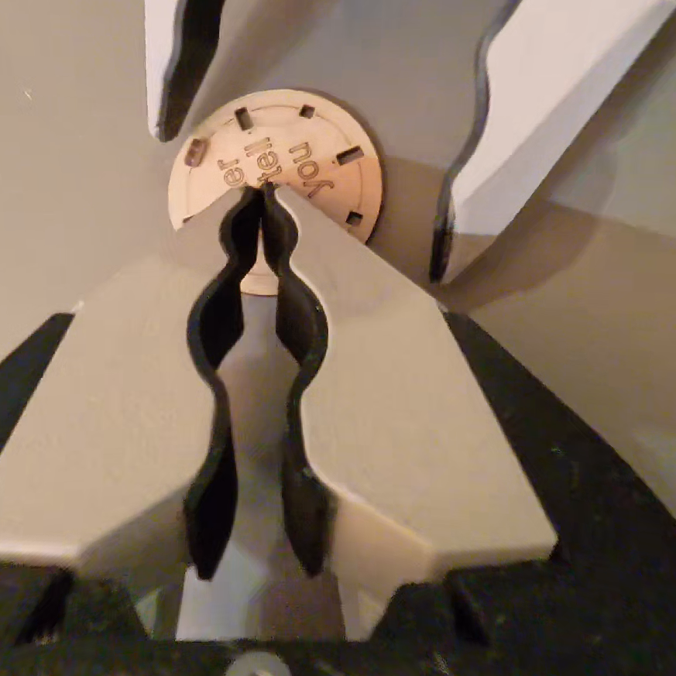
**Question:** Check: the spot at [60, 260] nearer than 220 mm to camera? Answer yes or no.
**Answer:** yes

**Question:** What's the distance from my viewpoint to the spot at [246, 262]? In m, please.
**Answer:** 0.118 m

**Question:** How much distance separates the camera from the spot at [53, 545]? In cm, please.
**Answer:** 6.5 cm

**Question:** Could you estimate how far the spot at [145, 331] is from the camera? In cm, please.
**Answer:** 9.1 cm

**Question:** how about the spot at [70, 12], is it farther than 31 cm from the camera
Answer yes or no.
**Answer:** no

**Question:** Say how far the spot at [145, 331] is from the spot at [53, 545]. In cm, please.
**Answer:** 3.5 cm

